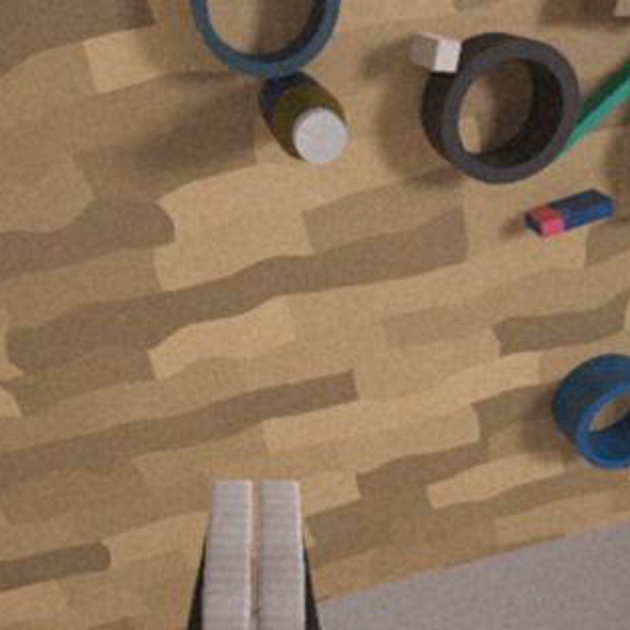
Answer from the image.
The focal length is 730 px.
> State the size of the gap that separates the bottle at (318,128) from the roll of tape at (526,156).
77 millimeters.
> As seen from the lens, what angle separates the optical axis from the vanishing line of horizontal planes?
61 degrees.
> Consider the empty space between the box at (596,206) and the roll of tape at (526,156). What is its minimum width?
49 millimeters.
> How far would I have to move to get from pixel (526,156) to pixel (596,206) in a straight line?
82 millimeters.
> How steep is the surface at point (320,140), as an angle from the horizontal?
0 degrees.
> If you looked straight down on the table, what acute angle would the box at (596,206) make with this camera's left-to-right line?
15 degrees.
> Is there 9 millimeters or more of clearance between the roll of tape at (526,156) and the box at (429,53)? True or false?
False.
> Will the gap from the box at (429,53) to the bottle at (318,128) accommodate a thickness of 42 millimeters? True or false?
True.
